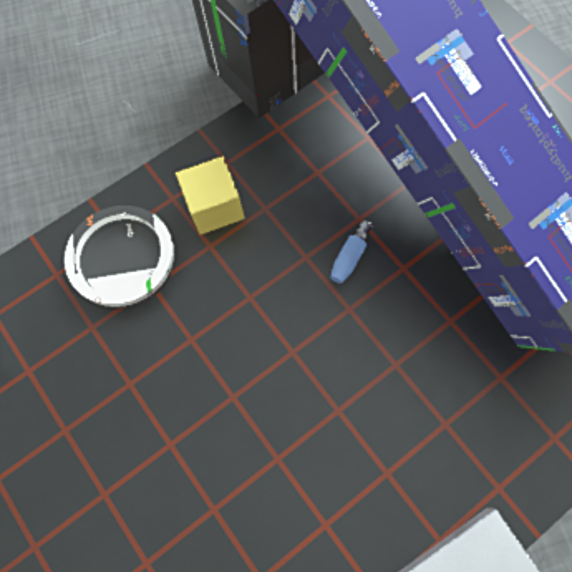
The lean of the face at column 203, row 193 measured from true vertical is 90°.
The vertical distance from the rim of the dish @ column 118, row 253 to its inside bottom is 0.3 inches.
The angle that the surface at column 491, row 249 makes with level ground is 90°.
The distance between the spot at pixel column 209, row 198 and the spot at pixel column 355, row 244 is 2.8 inches.
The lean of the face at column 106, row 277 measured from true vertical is 90°.
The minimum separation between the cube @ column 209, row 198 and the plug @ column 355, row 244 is 2.0 inches.
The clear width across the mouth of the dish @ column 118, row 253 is 1.6 inches.
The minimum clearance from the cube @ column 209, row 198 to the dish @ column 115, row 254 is 0.5 inches.
